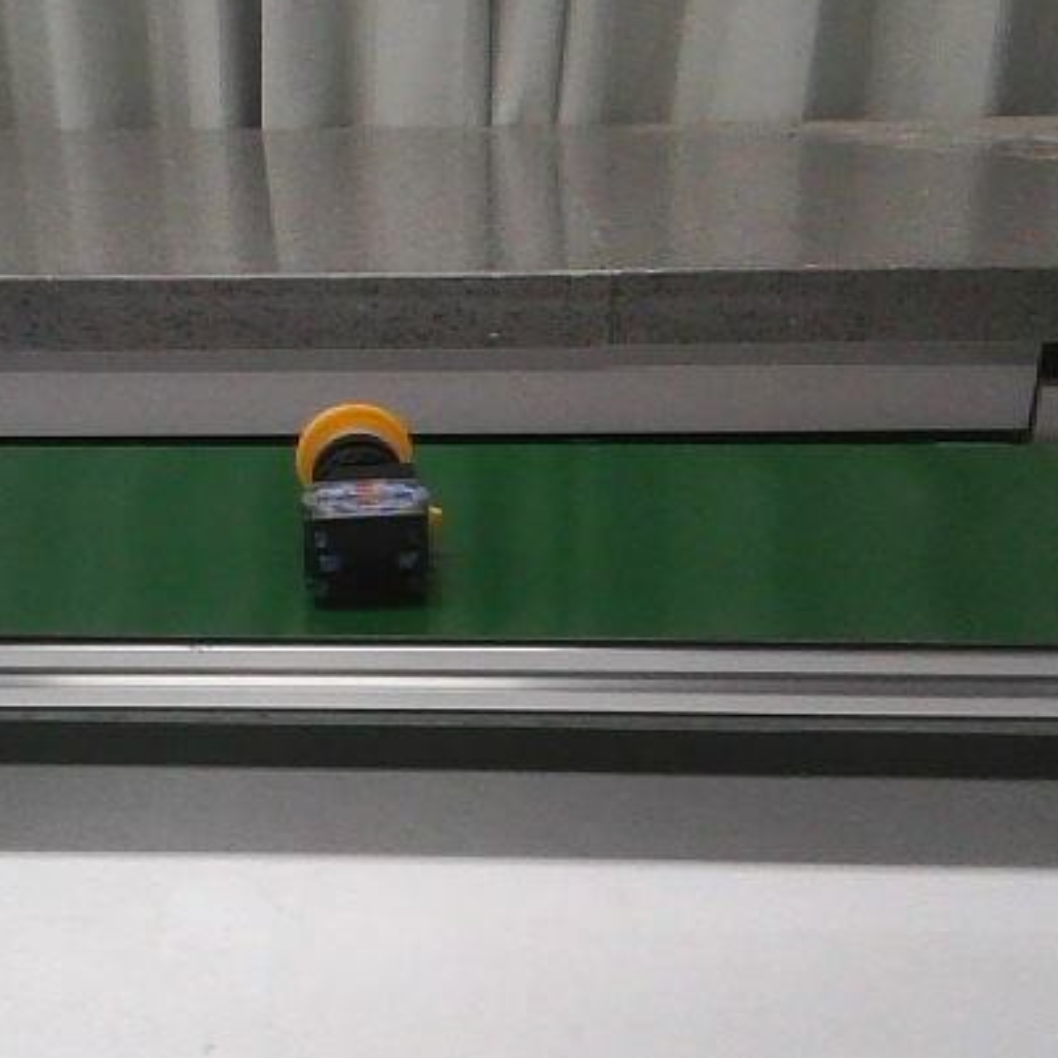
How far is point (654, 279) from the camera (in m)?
0.639
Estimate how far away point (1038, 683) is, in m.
0.354
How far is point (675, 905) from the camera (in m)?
0.356
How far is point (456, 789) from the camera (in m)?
0.408
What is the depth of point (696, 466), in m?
0.461
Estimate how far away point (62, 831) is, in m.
0.390
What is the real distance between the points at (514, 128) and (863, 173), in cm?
36.9
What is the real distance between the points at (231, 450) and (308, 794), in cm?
14.2
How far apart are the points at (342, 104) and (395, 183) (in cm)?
9.0
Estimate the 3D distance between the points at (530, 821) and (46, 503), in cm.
19.4
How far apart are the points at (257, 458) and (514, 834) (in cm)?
17.5
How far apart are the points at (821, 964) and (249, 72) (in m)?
1.103
